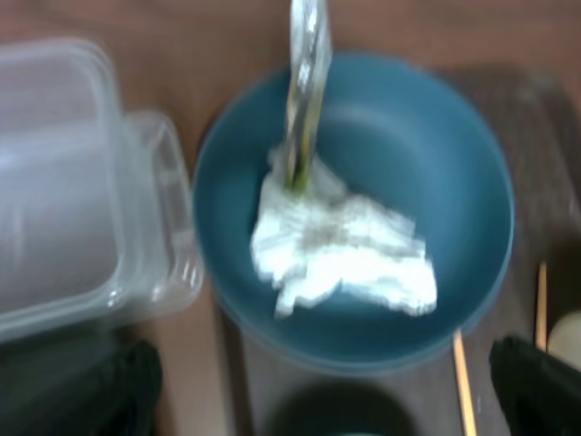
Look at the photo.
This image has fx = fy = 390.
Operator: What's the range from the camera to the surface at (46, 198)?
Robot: It's about 0.284 m away.
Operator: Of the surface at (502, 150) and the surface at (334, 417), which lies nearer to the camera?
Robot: Pretty sure it's the surface at (334, 417).
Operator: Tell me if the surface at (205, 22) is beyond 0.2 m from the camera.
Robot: Yes
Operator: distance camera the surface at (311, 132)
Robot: Maybe 0.245 m.
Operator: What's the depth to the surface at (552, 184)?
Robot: The surface at (552, 184) sits about 0.293 m away.
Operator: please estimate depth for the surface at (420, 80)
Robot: Roughly 0.260 m.
